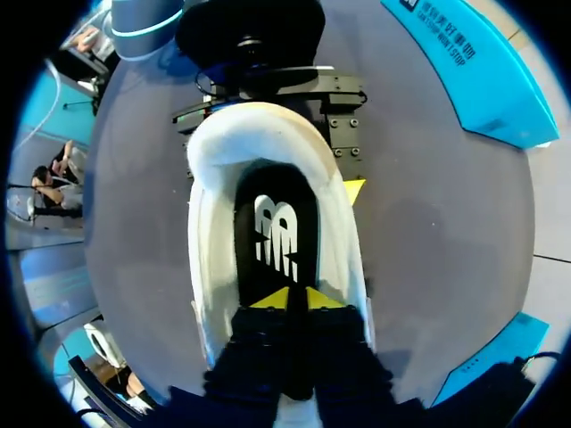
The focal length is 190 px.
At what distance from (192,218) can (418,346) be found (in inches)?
11.09

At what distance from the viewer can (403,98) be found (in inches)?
6.32

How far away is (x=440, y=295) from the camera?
16.4 cm

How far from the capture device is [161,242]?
166 mm

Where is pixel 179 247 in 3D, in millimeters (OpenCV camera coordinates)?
(-123, 29, 166)

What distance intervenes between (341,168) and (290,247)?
6.1cm

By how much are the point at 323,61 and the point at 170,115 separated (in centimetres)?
19.3

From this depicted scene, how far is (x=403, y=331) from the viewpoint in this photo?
165mm

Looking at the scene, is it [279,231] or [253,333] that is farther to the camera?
[279,231]

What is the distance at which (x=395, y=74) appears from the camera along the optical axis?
0.524ft

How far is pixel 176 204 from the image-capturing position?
0.542 feet

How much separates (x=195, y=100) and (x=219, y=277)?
19.9 cm

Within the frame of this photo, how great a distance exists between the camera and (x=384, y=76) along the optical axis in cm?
16.0

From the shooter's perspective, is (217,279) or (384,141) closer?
(217,279)

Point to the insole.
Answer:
[276,232]

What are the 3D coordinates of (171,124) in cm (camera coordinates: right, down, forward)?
(-14.9, -11.2, 16.4)

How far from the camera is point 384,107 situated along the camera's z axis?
161mm

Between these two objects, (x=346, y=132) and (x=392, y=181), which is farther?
(x=392, y=181)
